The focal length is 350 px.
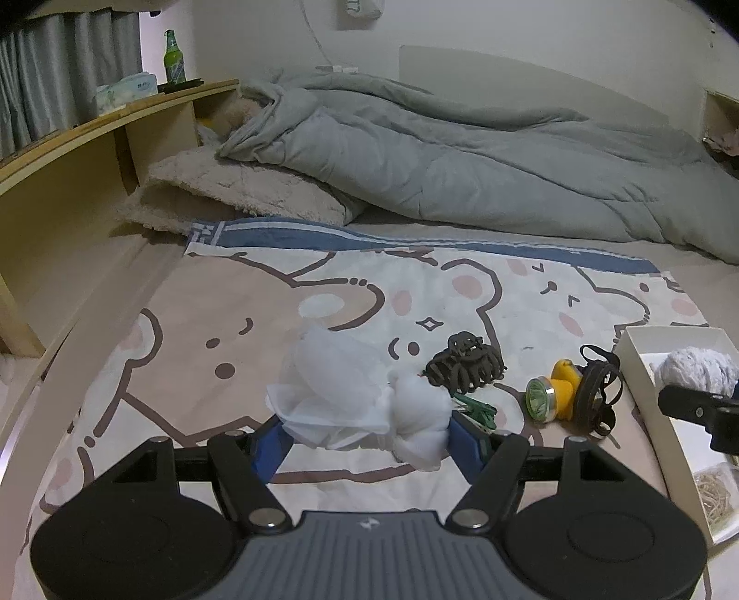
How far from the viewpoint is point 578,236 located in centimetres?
64.8

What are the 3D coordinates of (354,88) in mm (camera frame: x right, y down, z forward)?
(-37, -626, 705)

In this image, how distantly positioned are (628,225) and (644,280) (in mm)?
230

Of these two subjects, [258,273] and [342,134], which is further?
[342,134]

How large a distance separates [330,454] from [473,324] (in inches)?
10.13

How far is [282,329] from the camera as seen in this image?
44.0cm

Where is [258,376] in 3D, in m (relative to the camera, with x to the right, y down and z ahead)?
(-0.125, 0.045, 0.377)

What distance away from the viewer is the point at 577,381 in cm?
31.8

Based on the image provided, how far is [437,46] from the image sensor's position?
0.795 m

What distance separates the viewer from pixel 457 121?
776mm

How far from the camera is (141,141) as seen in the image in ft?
2.351

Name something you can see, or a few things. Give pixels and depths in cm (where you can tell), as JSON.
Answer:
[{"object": "bear-print cartoon blanket", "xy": [259, 333], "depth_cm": 43.1}, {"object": "beige fleece pillow", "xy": [222, 192], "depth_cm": 53.4}, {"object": "wooden headboard shelf", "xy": [93, 139]}, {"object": "green glass bottle", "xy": [174, 56]}, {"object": "dark brown strap", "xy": [591, 396], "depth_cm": 29.4}, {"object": "green clothes peg", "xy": [476, 409], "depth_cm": 32.7}]

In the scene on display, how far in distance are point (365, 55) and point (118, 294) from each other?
1002 mm

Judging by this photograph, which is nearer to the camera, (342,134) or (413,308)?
(413,308)

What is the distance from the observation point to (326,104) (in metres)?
0.669

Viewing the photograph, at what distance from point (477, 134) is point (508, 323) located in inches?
21.54

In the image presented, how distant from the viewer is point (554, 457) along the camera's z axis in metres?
0.086
